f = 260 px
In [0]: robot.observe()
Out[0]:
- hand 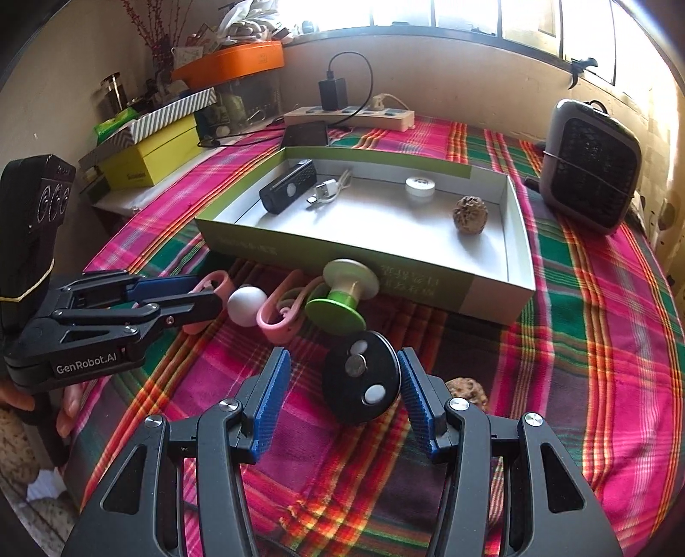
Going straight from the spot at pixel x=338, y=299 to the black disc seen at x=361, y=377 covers 4 cm.
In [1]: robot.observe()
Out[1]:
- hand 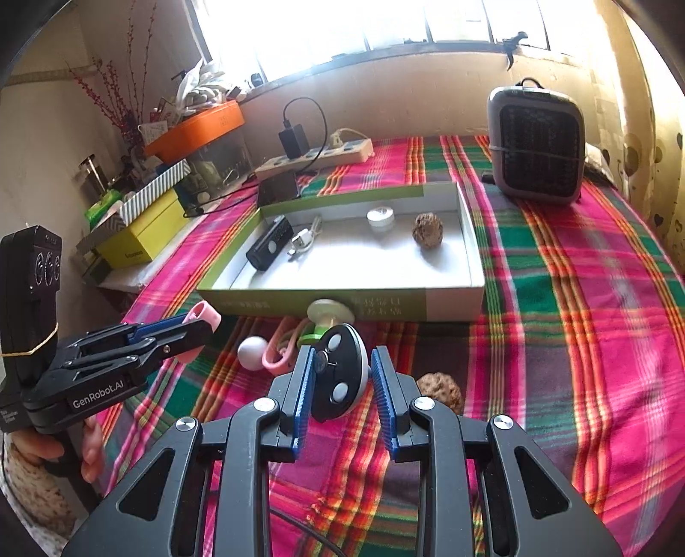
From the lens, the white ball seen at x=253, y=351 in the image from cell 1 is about 17 cm away.
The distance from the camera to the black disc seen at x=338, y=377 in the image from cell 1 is 11 cm.
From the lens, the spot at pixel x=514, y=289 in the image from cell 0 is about 12 cm away.
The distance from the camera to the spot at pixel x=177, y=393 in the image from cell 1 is 19 cm.
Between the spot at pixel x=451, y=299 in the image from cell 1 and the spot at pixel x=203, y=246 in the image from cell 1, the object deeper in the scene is the spot at pixel x=203, y=246 in the image from cell 1.
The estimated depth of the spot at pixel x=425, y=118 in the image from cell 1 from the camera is 48 cm.
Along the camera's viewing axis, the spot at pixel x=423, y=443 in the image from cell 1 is 7 cm out.
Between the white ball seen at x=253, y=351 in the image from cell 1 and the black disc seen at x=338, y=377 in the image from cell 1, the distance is 9 cm.
